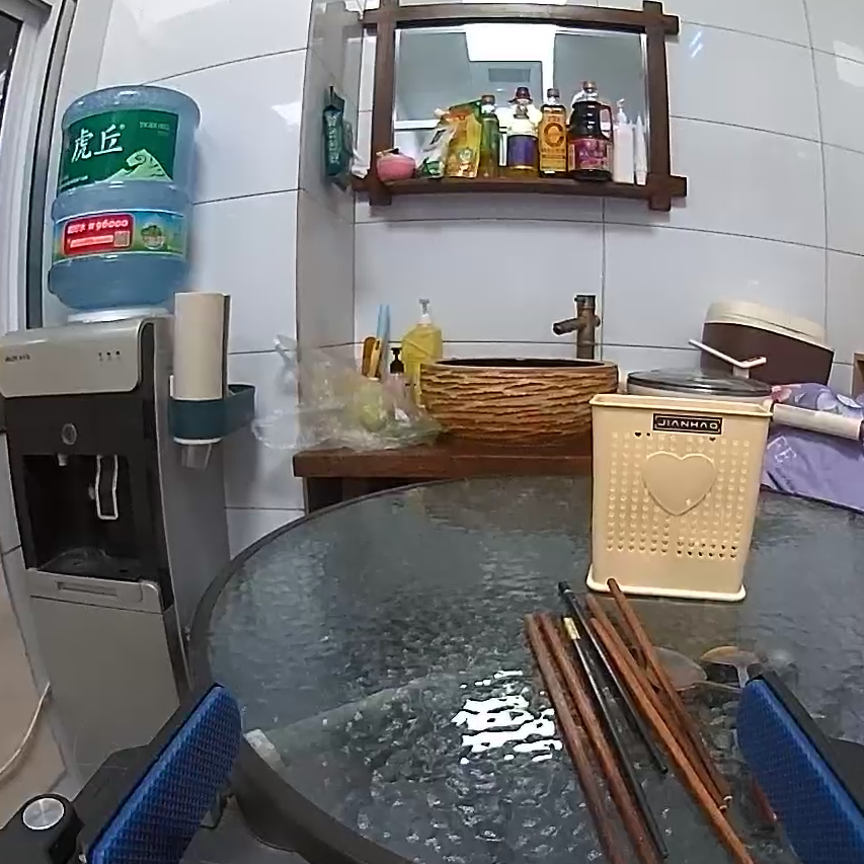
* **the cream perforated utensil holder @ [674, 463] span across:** 13.1 cm.
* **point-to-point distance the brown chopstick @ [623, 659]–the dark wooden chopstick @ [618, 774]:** 11.2 cm.
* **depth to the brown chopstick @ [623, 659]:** 38.5 cm.
